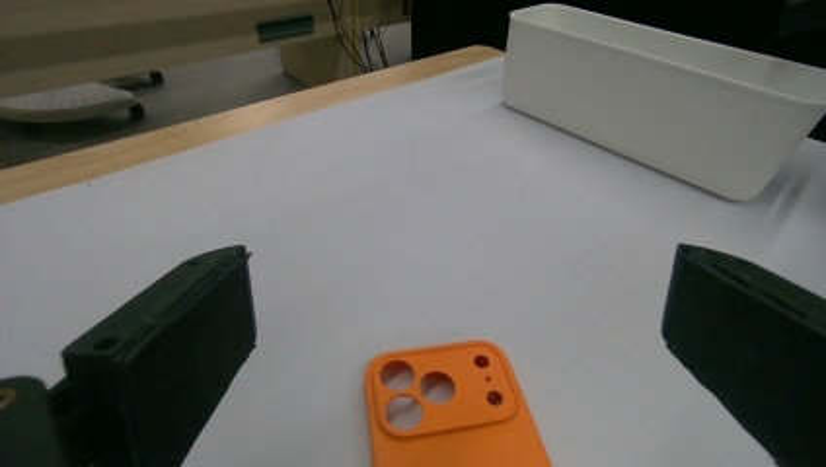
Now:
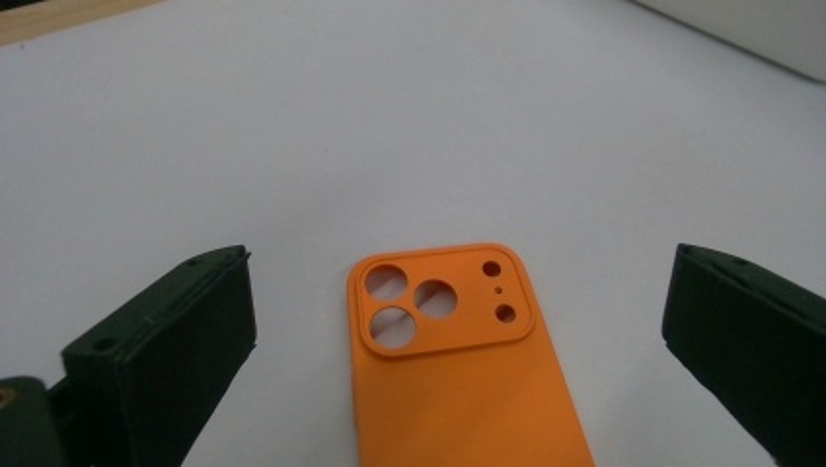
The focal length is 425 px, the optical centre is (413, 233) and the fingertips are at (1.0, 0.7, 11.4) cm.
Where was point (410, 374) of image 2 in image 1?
[419, 451]
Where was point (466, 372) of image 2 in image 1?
[466, 448]
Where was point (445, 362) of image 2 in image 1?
[448, 441]
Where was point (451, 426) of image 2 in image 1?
out of view
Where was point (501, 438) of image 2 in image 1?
out of view
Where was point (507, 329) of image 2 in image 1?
[497, 411]
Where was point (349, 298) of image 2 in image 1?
[367, 388]
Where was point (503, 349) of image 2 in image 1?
[494, 427]
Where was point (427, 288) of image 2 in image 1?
[430, 379]
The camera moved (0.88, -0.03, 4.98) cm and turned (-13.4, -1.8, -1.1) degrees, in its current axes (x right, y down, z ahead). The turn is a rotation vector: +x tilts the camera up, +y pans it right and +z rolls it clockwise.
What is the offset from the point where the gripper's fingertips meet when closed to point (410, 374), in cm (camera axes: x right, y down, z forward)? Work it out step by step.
In image 1: (419, 451)
Lens distortion: small
Corrected for the turn = (419, 451) rotated by (13.4, 1.8, 1.1) degrees = (428, 337)
Parallax in y = 337 - 374 = -37 px
Pixels from centre = 337 - 233 = 104 px
Depth = (focal length · move down - pixels from centre · move ahead) / parallax = (425 · (-0.03) - 104 · 4.98) / (-37) = (-12.75 - 517.92) / (-37) = -530.67 / (-37) = 14.3 cm
Right of the camera = (x - centre x) · depth / focal length = (410 - 413) · 14.3 / 425 = -0.1 cm
Down from the camera = (y - centre y) · depth / focal length = (374 - 233) · 14.3 / 425 = 4.7 cm
From the fingertips = (right, down, depth) - fingertips = (-0.1, 4.7, 14.3) - (1.0, 0.7, 11.4) = (-1.1, 4.0, 2.9) cm
Between the fingers? no
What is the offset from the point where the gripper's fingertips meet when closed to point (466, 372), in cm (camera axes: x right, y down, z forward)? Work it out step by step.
In image 1: (466, 448)
Lens distortion: small
Corrected for the turn = (466, 448) rotated by (13.4, 1.8, 1.1) degrees = (472, 336)
Parallax in y = 336 - 372 = -36 px
Pixels from centre = 336 - 233 = 103 px
Depth = (focal length · move down - pixels from centre · move ahead) / parallax = (425 · (-0.03) - 103 · 4.98) / (-36) = (-12.75 - 512.94) / (-36) = -525.69 / (-36) = 14.6 cm
Right of the camera = (x - centre x) · depth / focal length = (466 - 413) · 14.6 / 425 = 1.8 cm
Down from the camera = (y - centre y) · depth / focal length = (372 - 233) · 14.6 / 425 = 4.8 cm
From the fingertips = (right, down, depth) - fingertips = (1.8, 4.8, 14.6) - (1.0, 0.7, 11.4) = (0.8, 4.1, 3.2) cm
Between the fingers? no
